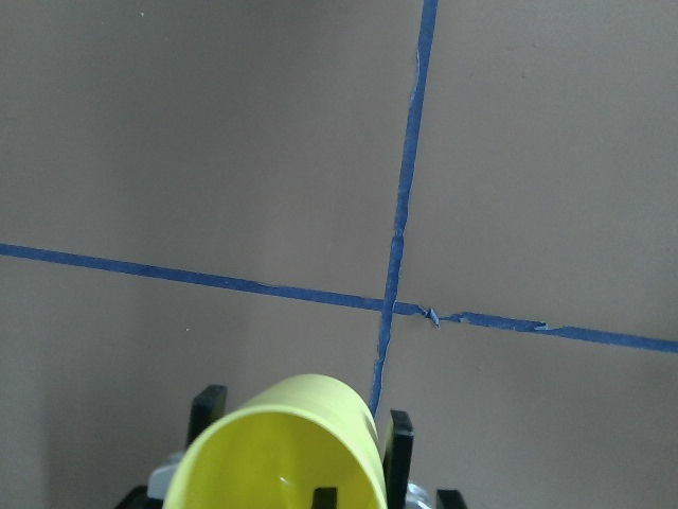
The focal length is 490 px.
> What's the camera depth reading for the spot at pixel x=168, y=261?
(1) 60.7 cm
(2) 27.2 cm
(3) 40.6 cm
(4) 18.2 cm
(3)
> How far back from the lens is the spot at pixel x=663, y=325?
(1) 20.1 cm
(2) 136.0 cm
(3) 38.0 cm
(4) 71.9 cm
(3)
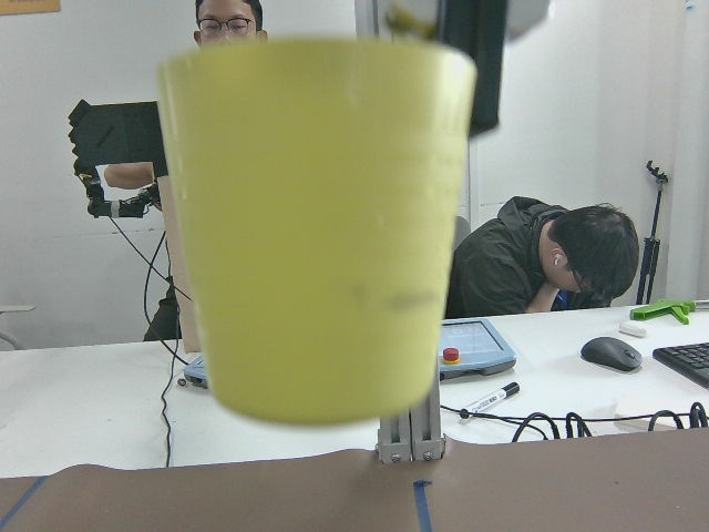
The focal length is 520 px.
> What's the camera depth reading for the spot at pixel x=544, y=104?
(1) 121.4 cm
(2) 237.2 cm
(2)
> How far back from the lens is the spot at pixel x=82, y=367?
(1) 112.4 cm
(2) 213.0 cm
(1)
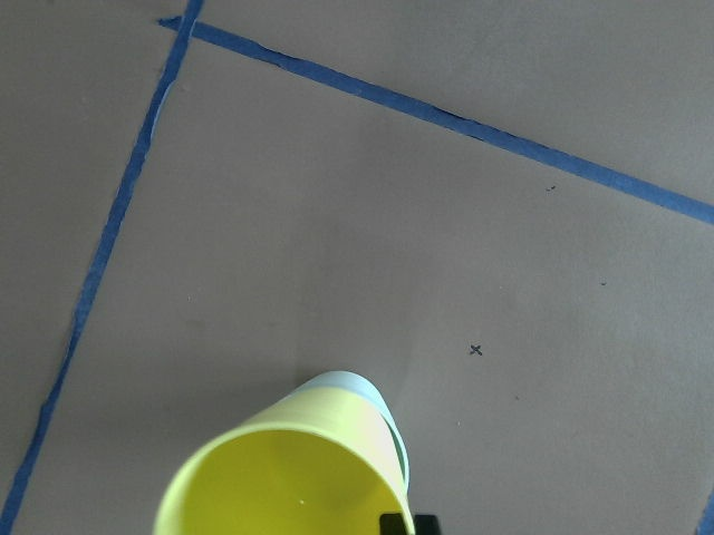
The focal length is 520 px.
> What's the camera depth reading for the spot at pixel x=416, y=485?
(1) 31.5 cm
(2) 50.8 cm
(1)
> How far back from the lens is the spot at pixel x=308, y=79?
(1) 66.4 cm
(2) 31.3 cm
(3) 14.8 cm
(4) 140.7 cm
(2)
